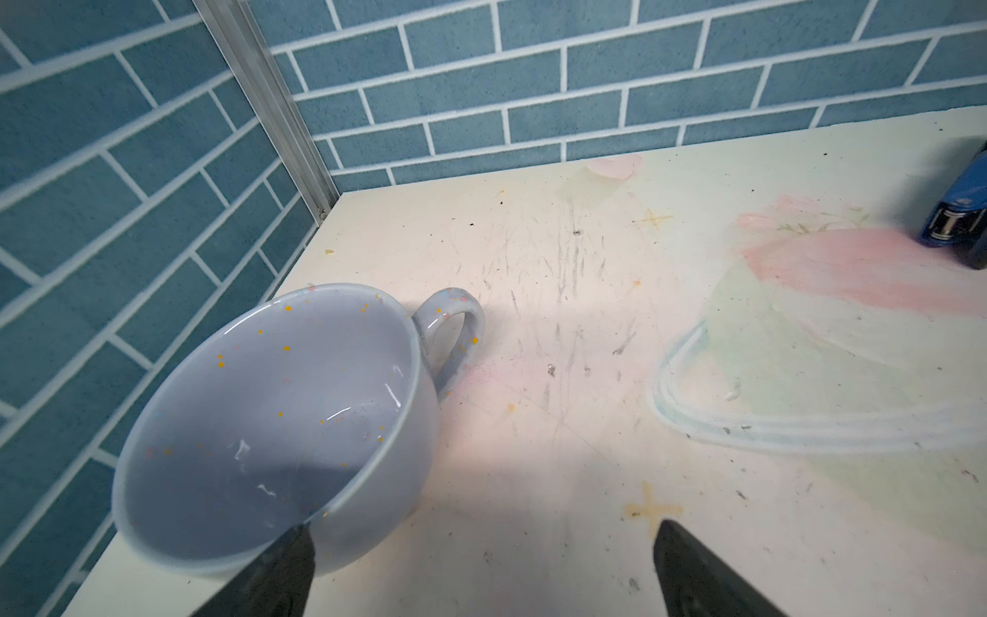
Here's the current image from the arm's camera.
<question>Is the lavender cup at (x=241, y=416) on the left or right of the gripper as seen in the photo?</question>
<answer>From what I can see, left.</answer>
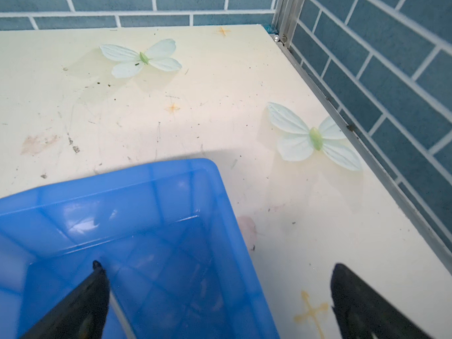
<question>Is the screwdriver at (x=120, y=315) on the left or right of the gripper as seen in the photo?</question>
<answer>From what I can see, left.</answer>
